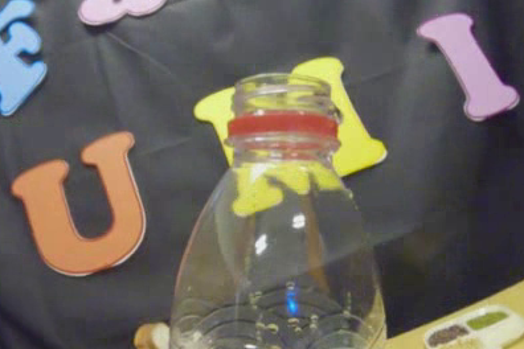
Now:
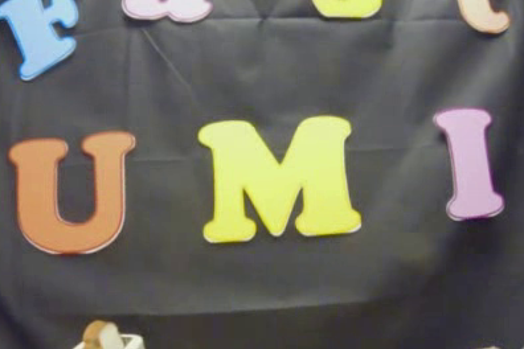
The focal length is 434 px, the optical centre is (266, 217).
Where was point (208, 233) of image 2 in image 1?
[236, 207]
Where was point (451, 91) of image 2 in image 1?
[425, 6]
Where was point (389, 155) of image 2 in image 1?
[389, 78]
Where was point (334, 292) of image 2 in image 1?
[389, 230]
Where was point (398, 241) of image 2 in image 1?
[429, 158]
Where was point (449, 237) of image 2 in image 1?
[478, 140]
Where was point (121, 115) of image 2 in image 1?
[111, 117]
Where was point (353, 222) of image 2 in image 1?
[378, 152]
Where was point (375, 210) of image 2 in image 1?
[395, 134]
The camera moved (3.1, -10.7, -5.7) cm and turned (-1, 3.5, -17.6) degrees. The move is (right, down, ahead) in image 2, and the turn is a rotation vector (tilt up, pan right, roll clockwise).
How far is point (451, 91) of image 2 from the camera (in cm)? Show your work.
Same point in image 1: (425, 6)
Lens distortion: too large to triangulate
Depth: about 97.1 cm
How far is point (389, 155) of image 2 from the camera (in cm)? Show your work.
Same point in image 1: (389, 78)
Lens distortion: too large to triangulate
Depth: about 95.7 cm
